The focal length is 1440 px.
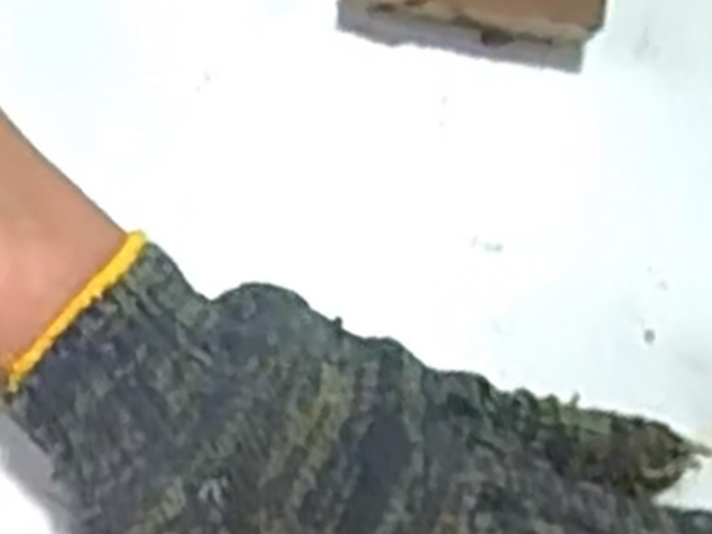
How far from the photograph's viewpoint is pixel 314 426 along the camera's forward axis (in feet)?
1.10

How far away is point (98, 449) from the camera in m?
0.33

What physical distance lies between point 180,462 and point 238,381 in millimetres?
23

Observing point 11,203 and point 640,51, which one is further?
point 640,51

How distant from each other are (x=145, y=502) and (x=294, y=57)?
14.7 centimetres

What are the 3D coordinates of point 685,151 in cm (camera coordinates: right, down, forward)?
(9.2, -3.3, 41.3)

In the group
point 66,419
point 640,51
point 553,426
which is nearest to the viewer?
point 66,419

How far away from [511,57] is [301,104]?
0.06m

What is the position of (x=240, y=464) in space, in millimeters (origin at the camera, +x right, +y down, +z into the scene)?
(-26, 44, 322)

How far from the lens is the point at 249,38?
16.13 inches

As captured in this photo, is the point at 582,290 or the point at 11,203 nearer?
the point at 11,203

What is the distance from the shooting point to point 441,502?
13.03 inches

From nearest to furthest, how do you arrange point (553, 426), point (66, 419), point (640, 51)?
1. point (66, 419)
2. point (553, 426)
3. point (640, 51)

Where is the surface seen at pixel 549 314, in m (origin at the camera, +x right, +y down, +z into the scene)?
(0.053, 0.013, 0.401)

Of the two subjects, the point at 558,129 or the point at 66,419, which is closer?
the point at 66,419

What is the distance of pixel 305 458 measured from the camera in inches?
12.91

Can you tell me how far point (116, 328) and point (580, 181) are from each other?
0.479ft

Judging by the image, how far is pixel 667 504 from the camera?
0.38 m

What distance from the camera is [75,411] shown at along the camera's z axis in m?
0.33

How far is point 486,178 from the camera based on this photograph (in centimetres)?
40.8

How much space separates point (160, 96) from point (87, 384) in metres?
0.11

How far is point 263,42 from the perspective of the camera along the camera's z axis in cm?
41.0
